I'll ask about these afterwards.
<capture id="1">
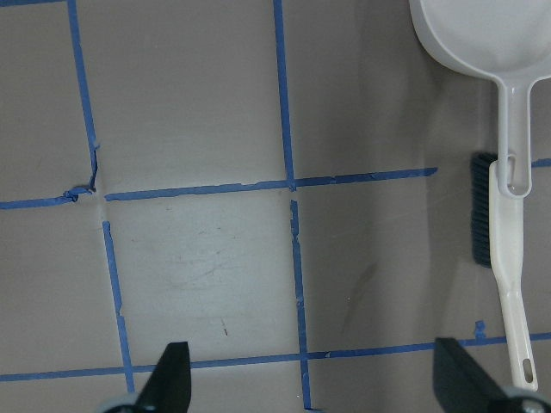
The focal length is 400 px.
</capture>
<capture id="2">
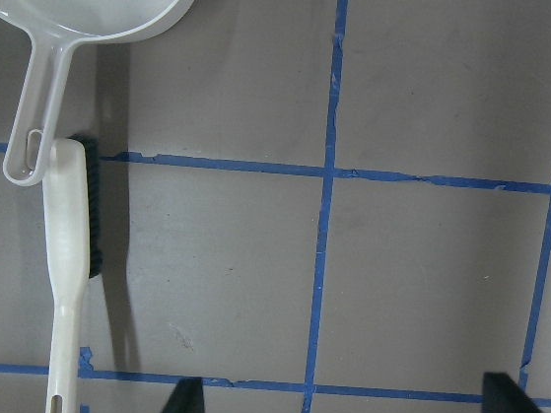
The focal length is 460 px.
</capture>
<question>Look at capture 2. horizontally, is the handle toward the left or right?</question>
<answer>left</answer>
